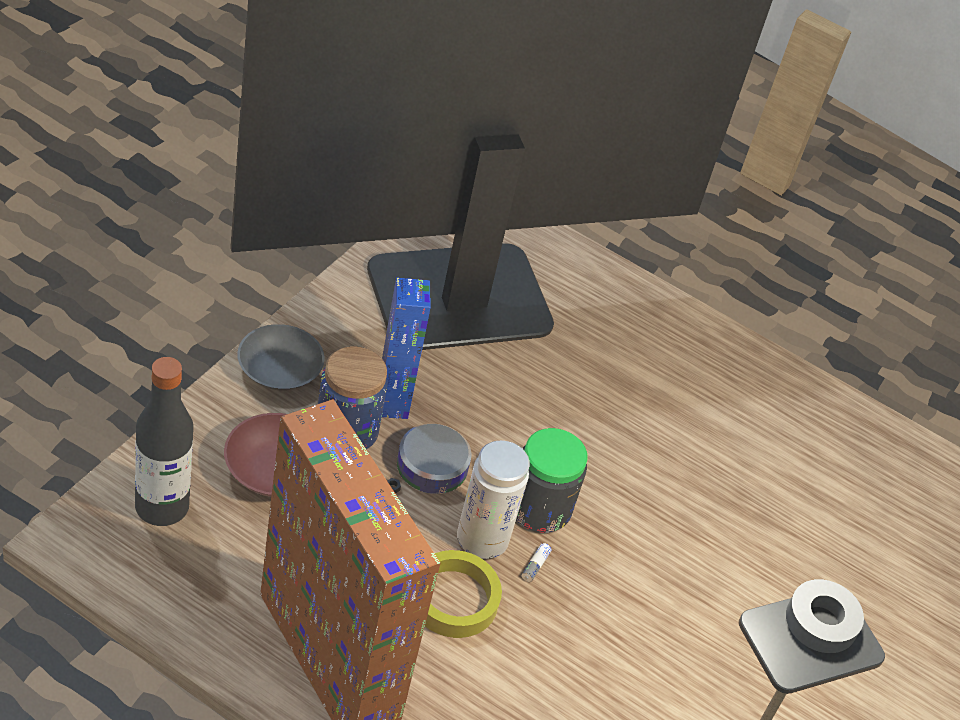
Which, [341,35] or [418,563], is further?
[341,35]

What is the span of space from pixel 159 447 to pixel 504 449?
0.37 m

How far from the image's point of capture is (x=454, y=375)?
6.704 feet

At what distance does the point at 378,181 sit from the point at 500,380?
0.30 metres

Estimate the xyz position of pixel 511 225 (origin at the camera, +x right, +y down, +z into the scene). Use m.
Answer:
(0.040, -0.169, 2.056)

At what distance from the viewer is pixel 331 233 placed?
1977 mm

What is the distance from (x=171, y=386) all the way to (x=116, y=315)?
1560 mm

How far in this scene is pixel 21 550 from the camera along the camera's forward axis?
69.60 inches

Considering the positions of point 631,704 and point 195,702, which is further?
point 195,702

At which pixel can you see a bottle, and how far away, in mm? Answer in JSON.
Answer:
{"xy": [163, 449], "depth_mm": 1721}

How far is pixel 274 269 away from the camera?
333.3cm

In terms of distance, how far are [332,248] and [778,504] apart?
1.62m

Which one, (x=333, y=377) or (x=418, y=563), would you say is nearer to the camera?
(x=418, y=563)

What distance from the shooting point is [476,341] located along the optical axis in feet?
6.82

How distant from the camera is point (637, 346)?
6.989ft

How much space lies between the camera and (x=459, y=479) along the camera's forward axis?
6.254 feet

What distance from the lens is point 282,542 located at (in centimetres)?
166.2

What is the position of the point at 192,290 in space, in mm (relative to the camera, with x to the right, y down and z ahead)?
(-572, -138, 3256)
